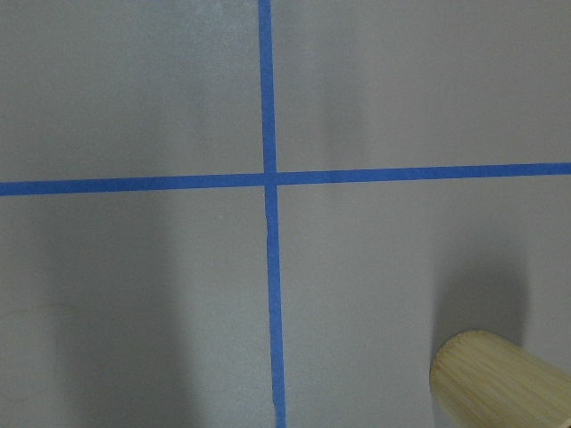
Input: how far away is the spot at pixel (x=139, y=45) from the camera in this shot
(in mm) Answer in a sentence.
Output: The spot at pixel (x=139, y=45) is at a depth of 312 mm.
Input: How long would a straight line from the spot at pixel (x=376, y=22) to the spot at pixel (x=1, y=209) be? (in mm) Answer in a sentence.
Output: Going straight from the spot at pixel (x=376, y=22) to the spot at pixel (x=1, y=209) covers 323 mm.
Input: Range to the spot at pixel (x=1, y=209)? (in mm) Answer in a sentence.
Output: From the lens, the spot at pixel (x=1, y=209) is about 307 mm away.
Input: How far is the spot at pixel (x=484, y=147) from where the picture was taken? (in mm) Answer in a sentence.
Output: Relative to the camera, the spot at pixel (x=484, y=147) sits at a depth of 345 mm.
Input: Where along the depth axis is the spot at pixel (x=384, y=99), counting from the camera? (in mm) Answer in a sentence.
Output: Measured from the camera, the spot at pixel (x=384, y=99) is 334 mm away.
Input: Could you estimate how far the spot at pixel (x=314, y=44) is from the camera? (in mm) Answer in a sentence.
Output: Measured from the camera, the spot at pixel (x=314, y=44) is 326 mm away.
Input: Does the spot at pixel (x=233, y=343) fall at a range of less than 790 mm from the camera? True or false?
Output: True
